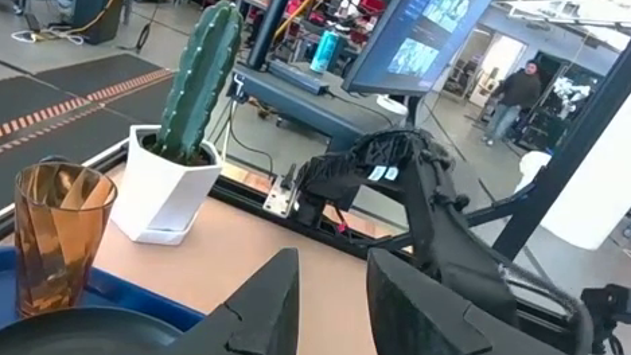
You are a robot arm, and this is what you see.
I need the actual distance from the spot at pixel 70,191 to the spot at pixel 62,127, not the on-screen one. 246 cm
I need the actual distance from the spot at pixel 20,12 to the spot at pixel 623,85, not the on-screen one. 480 cm
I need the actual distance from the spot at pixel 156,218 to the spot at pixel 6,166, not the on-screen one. 189 cm
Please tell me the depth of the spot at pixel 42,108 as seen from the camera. 263 cm
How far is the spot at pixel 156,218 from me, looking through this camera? 63 cm
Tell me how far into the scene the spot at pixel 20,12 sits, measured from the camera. 395 cm
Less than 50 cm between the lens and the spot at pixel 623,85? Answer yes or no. no
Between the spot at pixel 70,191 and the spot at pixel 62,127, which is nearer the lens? the spot at pixel 70,191
